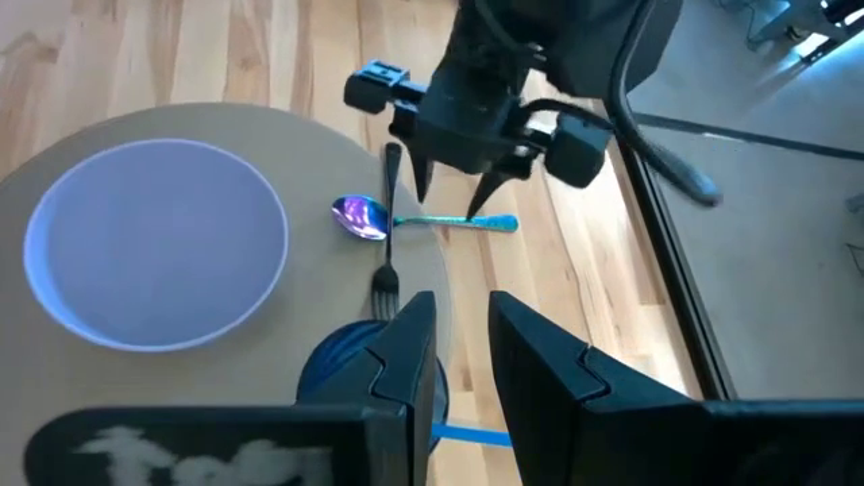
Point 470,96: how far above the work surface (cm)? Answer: about 19.1 centimeters
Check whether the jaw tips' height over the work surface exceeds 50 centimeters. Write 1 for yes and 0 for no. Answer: 0
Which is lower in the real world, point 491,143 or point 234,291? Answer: point 234,291
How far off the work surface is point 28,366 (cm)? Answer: about 0.0 centimeters
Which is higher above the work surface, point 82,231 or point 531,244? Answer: point 82,231
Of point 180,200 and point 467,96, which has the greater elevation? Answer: point 467,96
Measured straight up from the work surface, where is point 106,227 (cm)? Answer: about 3.8 centimeters
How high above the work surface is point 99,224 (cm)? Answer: about 4.3 centimeters
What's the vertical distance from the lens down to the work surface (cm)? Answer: about 37.2 centimeters
